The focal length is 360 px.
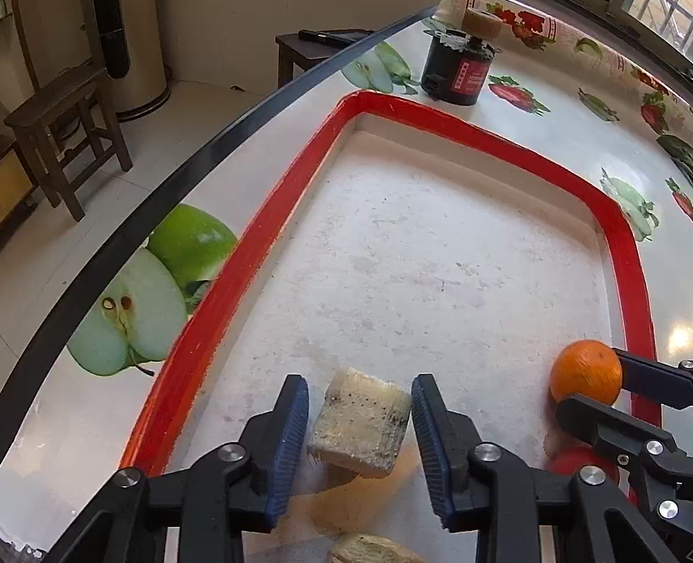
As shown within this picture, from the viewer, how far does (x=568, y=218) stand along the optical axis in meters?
0.21

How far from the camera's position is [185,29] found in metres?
1.35

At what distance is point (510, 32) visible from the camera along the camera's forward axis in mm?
419

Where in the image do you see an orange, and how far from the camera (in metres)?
(586, 372), 0.124 metres

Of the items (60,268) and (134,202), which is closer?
(60,268)

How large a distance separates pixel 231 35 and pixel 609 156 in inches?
66.89

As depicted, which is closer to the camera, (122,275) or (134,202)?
(122,275)

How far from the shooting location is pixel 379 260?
17.0 centimetres

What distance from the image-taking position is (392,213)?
18.7cm

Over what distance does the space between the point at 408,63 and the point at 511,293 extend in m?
0.25

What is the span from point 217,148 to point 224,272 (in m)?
0.12

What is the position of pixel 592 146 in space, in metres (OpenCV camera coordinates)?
(0.261, -0.147, 0.297)

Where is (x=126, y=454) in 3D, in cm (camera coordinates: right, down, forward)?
(-6.6, 5.1, 8.3)

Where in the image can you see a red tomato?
(580,463)

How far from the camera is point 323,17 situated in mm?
1172

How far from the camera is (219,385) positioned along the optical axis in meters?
0.13

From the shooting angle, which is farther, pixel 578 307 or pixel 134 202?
pixel 134 202

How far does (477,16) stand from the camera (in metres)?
0.22

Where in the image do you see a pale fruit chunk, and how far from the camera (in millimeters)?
[359, 429], 99 millimeters

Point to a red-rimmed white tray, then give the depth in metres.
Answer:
(624,237), 0.185 metres

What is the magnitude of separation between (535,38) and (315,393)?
0.60m
